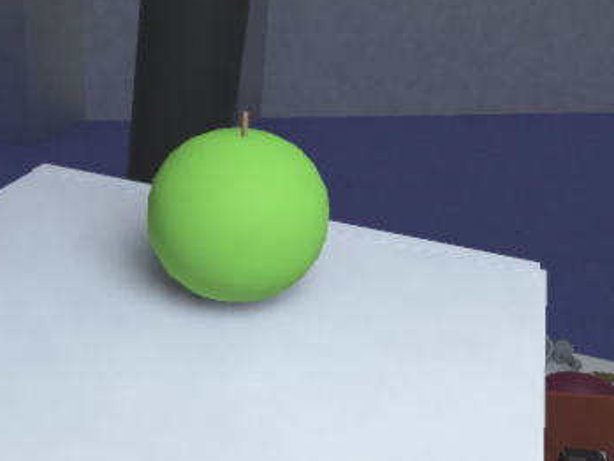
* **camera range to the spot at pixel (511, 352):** 34.3 cm
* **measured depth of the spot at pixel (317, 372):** 31.9 cm
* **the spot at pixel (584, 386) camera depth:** 86.3 cm
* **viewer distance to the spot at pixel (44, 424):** 27.9 cm
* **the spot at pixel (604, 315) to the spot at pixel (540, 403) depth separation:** 216.9 cm
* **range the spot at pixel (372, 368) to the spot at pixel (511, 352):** 6.4 cm
